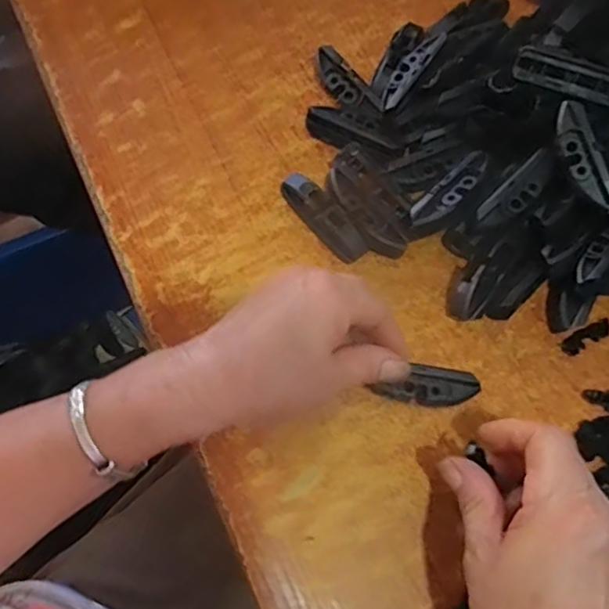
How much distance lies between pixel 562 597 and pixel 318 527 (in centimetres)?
14.0

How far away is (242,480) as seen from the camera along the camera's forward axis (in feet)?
1.183

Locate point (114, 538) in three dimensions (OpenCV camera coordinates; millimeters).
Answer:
(-137, 169, 443)

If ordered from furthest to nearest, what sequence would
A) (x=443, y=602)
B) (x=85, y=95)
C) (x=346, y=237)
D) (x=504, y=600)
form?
(x=85, y=95), (x=346, y=237), (x=443, y=602), (x=504, y=600)

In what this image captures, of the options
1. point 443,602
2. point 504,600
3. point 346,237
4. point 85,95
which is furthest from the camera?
point 85,95

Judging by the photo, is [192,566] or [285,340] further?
[192,566]

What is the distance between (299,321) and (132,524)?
24.3cm

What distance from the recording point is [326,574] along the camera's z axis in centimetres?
34.7

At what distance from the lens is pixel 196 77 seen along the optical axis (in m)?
0.450

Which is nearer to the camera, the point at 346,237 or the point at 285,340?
the point at 285,340

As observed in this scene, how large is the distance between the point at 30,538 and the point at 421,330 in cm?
25.1

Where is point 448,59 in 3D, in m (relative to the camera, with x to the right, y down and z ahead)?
(0.100, -0.170, 0.426)

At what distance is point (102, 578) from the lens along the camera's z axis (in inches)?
16.51

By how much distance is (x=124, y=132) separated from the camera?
0.430 meters

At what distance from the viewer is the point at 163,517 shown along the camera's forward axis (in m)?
0.444

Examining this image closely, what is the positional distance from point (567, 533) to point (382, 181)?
24.3 centimetres

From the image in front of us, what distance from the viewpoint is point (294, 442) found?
1.211ft

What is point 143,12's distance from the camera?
0.465m

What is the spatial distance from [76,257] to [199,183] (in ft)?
1.662

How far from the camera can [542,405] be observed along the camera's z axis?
385 millimetres

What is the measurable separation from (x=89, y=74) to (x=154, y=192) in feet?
0.360

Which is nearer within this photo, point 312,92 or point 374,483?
point 374,483

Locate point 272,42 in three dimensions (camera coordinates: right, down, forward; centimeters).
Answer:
(-2.5, -19.8, 46.3)
